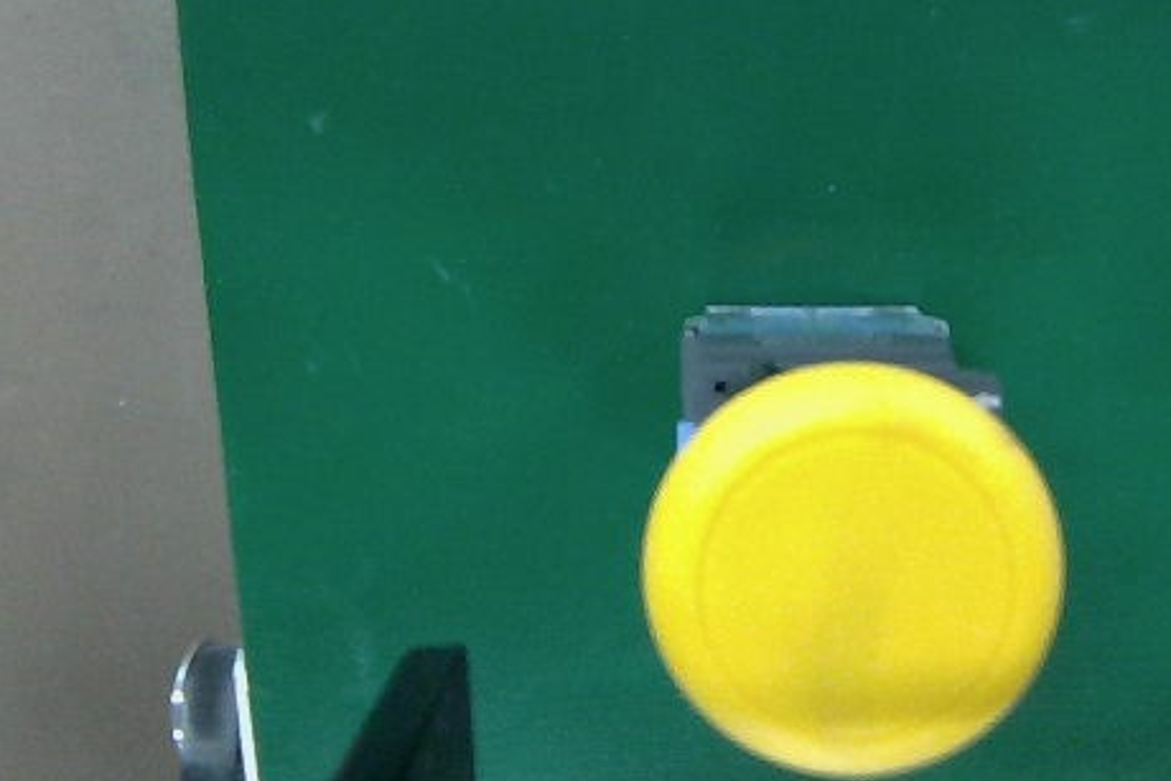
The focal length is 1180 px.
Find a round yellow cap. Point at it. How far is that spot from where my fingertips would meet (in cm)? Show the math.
Where the fingertips would meet: pixel (822, 665), depth ~ 16.0 cm
Round yellow cap: pixel (851, 563), depth ~ 13.3 cm
Forward = object depth - fingertip depth = 13.3 - 16.0 = -2.7 cm
Right of the fingertips ~ 0.1 cm
Down from the fingertips ~ -2.1 cm
Straight-line distance = sqrt(forward**2 + right**2 + down**2) = sqrt((-2.7)**2 + 0.1**2 + (-2.1)**2) = 3.4 cm
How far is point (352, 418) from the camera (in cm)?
17.6
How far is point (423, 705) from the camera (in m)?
0.129
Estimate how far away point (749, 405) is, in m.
0.136
